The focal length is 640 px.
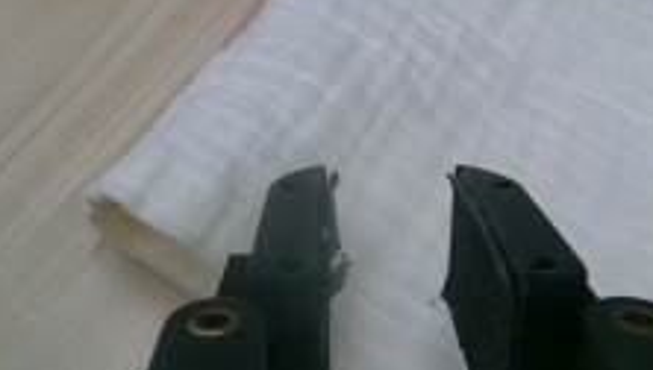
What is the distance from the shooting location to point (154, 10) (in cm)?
18.1

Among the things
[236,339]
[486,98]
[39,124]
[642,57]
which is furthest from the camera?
[642,57]

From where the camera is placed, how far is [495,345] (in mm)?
78

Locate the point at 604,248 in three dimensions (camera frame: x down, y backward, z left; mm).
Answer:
(16, -164, -72)

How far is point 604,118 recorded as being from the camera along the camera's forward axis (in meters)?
0.186

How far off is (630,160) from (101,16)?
0.506 feet

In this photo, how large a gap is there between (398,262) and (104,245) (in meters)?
0.067

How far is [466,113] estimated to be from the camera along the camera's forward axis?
0.567 ft

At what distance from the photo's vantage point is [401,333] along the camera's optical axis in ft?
0.469

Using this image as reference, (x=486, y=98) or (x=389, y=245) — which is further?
(x=486, y=98)

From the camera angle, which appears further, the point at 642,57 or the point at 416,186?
the point at 642,57

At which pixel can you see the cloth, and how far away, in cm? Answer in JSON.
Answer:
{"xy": [545, 77], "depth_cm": 18.7}

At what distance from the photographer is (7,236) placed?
0.142 metres

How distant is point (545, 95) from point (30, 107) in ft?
0.458

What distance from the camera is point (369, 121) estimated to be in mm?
160

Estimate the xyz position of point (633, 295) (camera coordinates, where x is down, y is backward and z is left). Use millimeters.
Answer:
(28, -159, -77)

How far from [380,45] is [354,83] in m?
0.016

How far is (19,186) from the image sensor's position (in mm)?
148
